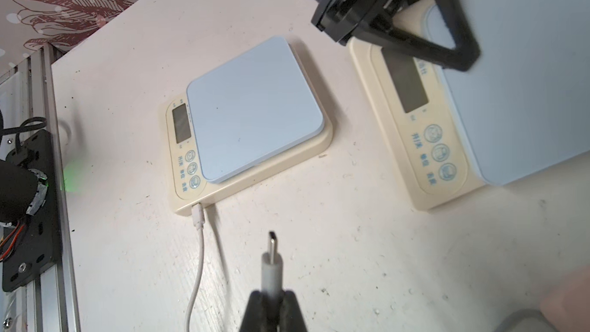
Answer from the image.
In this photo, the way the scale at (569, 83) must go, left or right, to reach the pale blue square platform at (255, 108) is left.
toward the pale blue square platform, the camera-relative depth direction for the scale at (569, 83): farther
